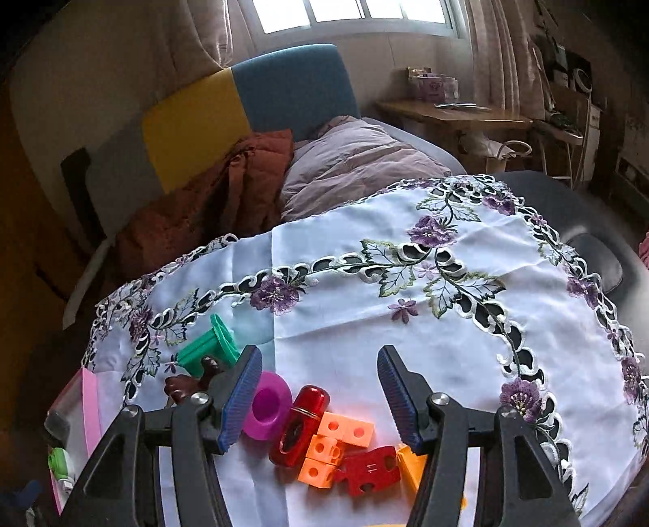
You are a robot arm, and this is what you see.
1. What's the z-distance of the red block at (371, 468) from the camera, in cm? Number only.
13.9
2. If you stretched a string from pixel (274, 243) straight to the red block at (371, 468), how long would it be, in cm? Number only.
30.5
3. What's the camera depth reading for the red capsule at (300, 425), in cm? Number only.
16.7
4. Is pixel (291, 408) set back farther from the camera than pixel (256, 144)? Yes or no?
no
